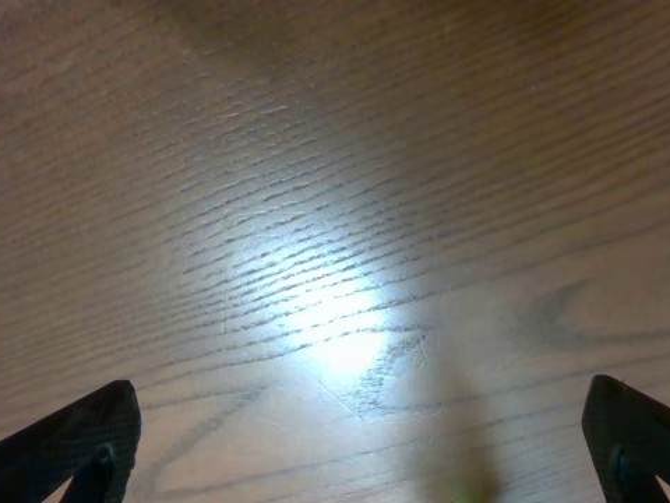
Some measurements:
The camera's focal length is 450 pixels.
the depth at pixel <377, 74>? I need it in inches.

6.6

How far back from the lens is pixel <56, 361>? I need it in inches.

8.7

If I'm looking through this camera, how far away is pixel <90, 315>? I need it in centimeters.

21.1

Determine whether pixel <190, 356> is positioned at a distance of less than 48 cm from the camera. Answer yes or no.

Yes.

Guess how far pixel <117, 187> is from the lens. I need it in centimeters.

18.6

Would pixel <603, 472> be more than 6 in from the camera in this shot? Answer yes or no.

No.

